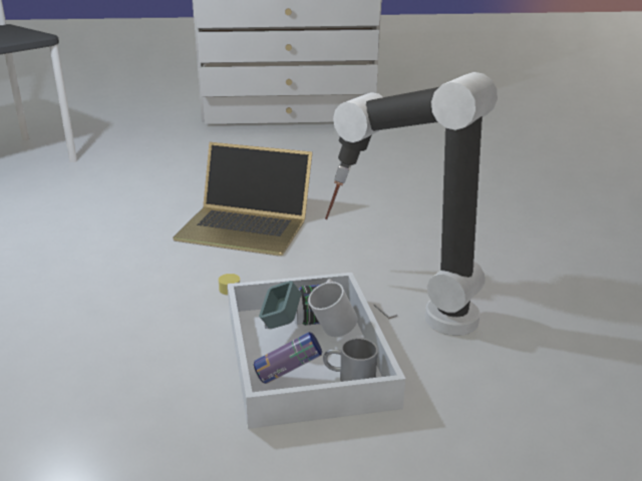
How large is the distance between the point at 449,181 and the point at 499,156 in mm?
1239

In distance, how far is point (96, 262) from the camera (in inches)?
68.95

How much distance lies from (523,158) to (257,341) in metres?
1.48

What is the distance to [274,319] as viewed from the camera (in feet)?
4.54

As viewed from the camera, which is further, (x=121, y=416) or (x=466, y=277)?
(x=466, y=277)

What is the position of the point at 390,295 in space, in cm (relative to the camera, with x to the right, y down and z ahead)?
(17.3, 13.6, 162.9)

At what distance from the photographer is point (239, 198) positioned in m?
2.02

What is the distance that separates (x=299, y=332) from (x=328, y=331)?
0.10 m

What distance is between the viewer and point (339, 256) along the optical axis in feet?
5.91

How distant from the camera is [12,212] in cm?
202.0

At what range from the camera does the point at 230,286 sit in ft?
4.96

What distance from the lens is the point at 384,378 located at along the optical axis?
1.23 m

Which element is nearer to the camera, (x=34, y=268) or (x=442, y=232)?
(x=442, y=232)

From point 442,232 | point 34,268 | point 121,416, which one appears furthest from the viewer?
point 34,268

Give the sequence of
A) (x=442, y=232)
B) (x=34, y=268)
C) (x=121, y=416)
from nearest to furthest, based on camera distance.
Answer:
(x=121, y=416), (x=442, y=232), (x=34, y=268)

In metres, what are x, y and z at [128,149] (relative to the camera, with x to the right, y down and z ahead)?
(-0.760, -0.360, 2.547)

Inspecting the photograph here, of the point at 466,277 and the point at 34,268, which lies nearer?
the point at 466,277

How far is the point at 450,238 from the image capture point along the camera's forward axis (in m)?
1.41

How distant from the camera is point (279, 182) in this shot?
1.99 metres

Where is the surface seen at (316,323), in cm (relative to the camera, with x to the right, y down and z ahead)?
(-1.0, 18.7, 147.6)

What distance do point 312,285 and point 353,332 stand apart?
6.17 inches

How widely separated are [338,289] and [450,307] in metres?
0.26

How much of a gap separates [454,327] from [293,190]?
725mm
